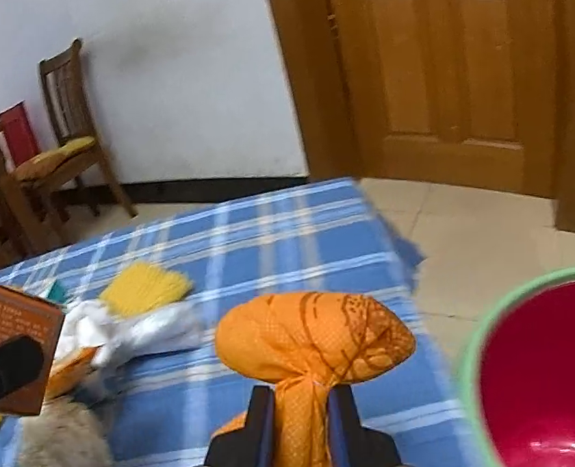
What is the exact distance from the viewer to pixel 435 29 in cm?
126.1

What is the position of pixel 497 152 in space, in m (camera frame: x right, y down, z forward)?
(0.748, -0.314, 1.368)

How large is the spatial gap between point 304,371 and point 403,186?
1563mm

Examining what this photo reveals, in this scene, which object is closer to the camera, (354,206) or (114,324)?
(114,324)

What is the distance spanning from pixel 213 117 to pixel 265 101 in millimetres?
253

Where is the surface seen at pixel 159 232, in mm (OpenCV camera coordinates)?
(-145, -3, 461)

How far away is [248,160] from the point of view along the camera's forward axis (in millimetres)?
1663

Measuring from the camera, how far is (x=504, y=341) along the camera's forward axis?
0.29 meters

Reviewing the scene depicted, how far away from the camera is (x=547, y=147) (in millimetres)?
1250

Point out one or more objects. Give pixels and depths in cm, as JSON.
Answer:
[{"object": "orange bag", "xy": [315, 341], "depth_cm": 11.7}]

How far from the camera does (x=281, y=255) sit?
14.35 inches

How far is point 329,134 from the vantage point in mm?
1489

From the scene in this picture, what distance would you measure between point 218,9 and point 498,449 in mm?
1486

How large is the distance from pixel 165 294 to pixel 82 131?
177.6cm

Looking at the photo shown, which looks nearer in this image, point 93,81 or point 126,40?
point 126,40

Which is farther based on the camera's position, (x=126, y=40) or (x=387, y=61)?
(x=126, y=40)

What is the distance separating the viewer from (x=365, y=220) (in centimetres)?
38.7

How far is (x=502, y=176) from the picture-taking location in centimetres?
140.3
